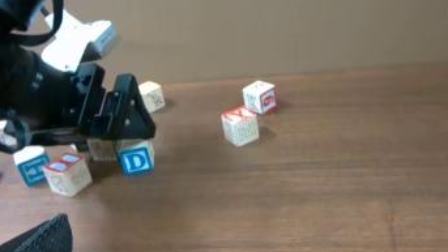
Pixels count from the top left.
Prompt: Suppose the robot wants the blue-marked cube @ (32, 158) dead centre in its view. Should it rotate the camera right or left?
Response: Left.

Prompt: If the blue-marked cube @ (32, 158) started tipping sideways toward the pale block @ (240, 124), which side of the blue-marked cube @ (32, 158), left or right as the camera sees it, would need a brace?
Response: Right.

